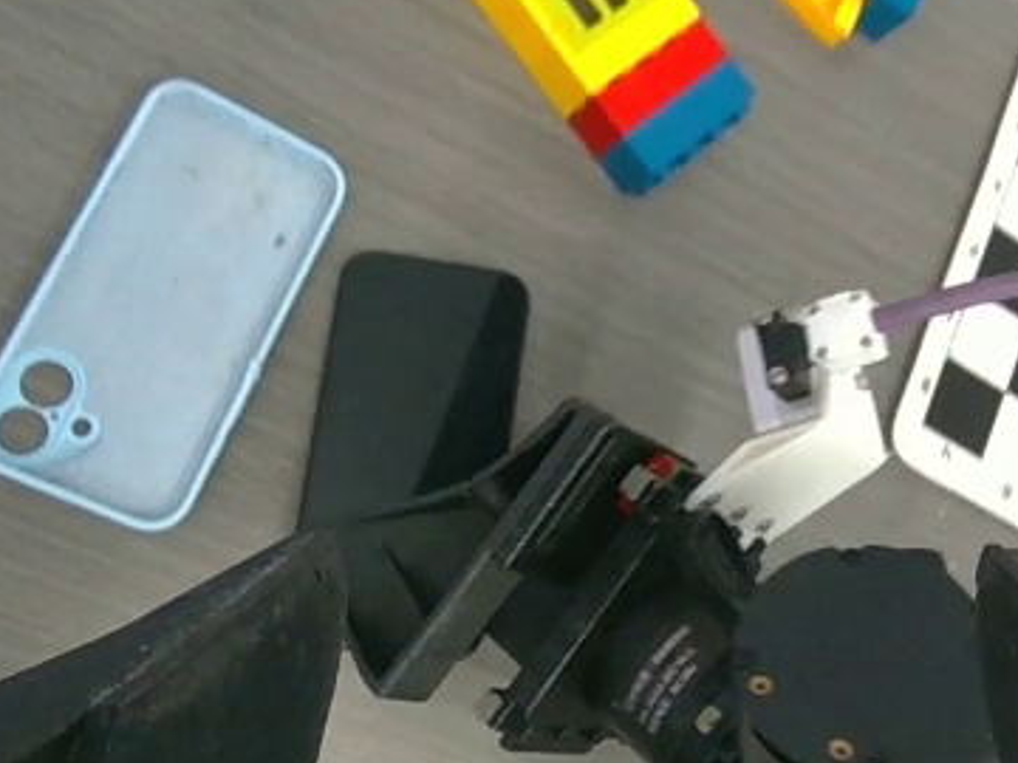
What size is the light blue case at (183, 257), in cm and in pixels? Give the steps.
Actual size ≈ 15.4 cm
Edges: (59, 498), (257, 117)
Apparent size = √((257 - 59)² + (498 - 117)²) = 429 px
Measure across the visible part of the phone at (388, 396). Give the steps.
Actual size ≈ 7.3 cm
Edges: (320, 385), (512, 417)
Apparent size = √((512 - 320)² + (417 - 385)²) = 195 px
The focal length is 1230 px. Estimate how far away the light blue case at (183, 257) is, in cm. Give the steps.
Distance = focal length · actual size / apparent size = 1230 · 15.4 / 429 = 44.2 cm
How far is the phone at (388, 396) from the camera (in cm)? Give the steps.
Distance = focal length · actual size / apparent size = 1230 · 7.3 / 195 = 46.0 cm
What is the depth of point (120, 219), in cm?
43.0
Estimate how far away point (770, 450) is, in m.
0.353
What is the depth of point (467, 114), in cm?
49.0
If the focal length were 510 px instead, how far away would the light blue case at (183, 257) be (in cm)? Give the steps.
Distance = focal length · actual size / apparent size = 510 · 15.4 / 429 = 18.3 cm
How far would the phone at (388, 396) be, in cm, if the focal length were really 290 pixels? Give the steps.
Distance = focal length · actual size / apparent size = 290 · 7.3 / 195 = 10.9 cm
